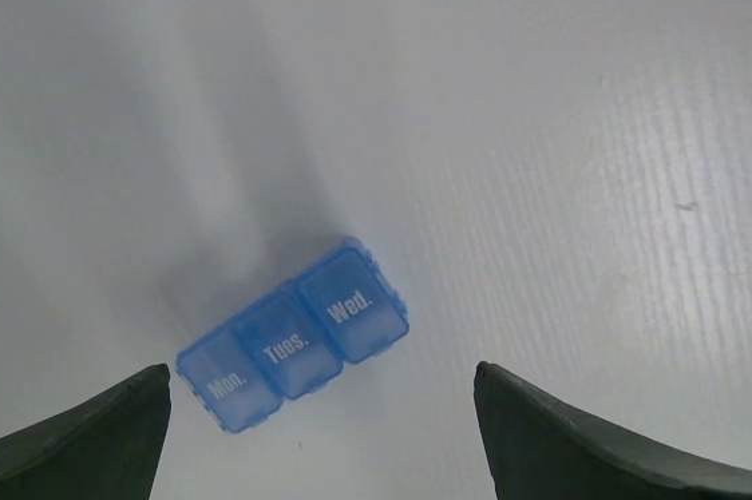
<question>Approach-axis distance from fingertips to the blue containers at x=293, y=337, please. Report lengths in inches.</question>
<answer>1.3 inches.</answer>
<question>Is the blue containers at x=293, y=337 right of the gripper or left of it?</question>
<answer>Left.</answer>
